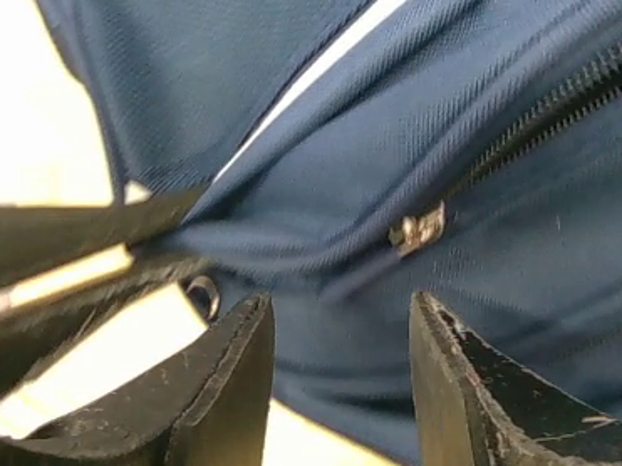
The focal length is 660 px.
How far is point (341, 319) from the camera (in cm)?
18.0
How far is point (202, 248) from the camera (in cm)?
17.1
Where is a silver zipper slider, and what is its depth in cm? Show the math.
Pixel: (416, 233)
Edge pixels: (393, 243), (445, 217)
Span in pixels = √((445 − 393)² + (243 − 217)²) = 58 px
Physical span ≈ 1.3 cm
Distance from the camera = focal length × physical span ÷ span in pixels = 660 × 1.3 ÷ 58 = 14.8 cm
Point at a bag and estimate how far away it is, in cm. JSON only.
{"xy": [527, 67], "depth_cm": 11.4}
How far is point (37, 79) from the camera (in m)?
0.454
